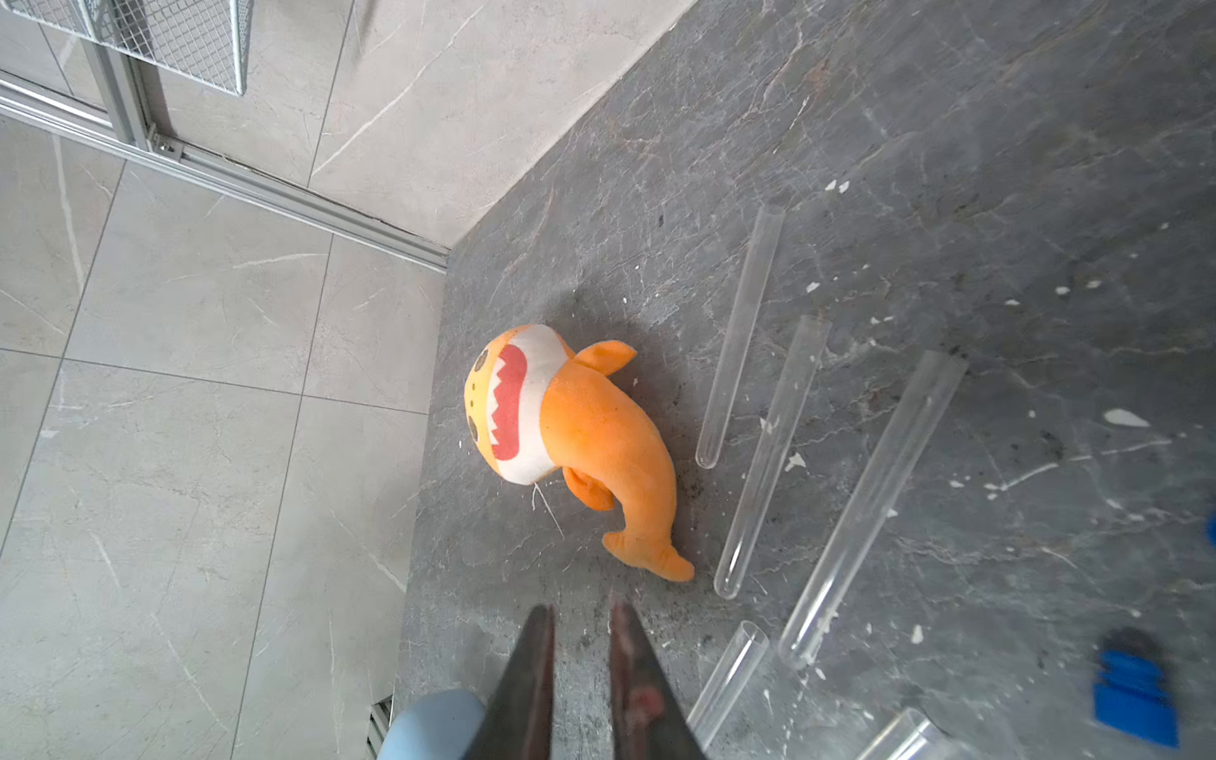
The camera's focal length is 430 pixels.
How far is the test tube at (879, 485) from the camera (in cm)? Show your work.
Actual span: about 15.3 cm
Edge pixels: (787, 664), (947, 356)
Apparent span = sqrt((947 - 787)^2 + (664 - 356)^2) = 347 px
Depth = focal length * actual span / apparent span = 430 * 15.3 / 347 = 19.0 cm
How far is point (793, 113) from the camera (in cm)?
25.7
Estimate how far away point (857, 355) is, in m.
0.208
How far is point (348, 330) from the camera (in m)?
0.704
